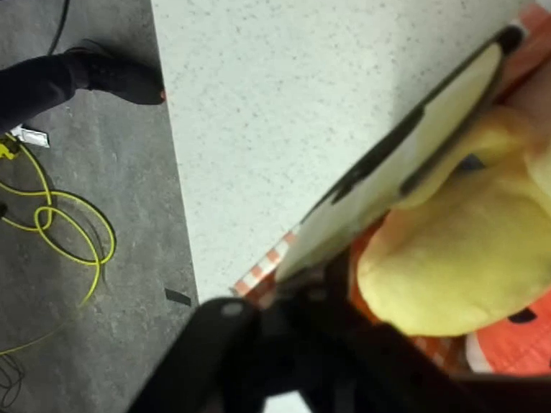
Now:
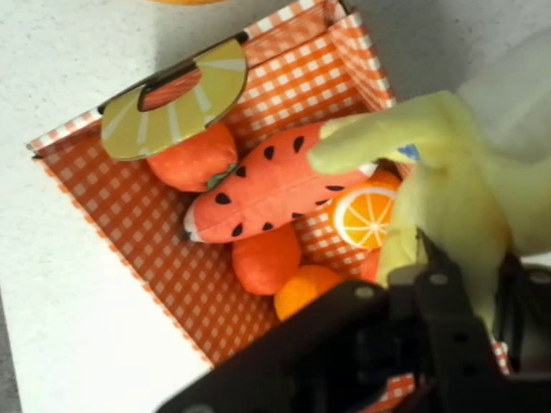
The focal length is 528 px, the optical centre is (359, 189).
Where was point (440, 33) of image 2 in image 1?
out of view
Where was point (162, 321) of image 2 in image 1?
hidden
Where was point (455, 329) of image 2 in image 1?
on the gripper
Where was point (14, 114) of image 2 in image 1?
[219, 134]
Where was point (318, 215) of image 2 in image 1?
out of view
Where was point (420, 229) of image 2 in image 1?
moved
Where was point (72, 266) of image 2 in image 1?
hidden
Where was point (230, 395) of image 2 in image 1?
on the gripper
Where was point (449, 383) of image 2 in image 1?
on the gripper
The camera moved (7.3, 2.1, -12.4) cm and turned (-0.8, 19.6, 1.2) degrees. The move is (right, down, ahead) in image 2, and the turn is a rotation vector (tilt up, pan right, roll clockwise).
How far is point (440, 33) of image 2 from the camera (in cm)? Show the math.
In image 1: out of view, so can't triangulate
Estimated depth ≈ 32.9 cm
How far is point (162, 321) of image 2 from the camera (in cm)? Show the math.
In image 1: hidden, so can't triangulate
Estimated depth ≈ 45.5 cm
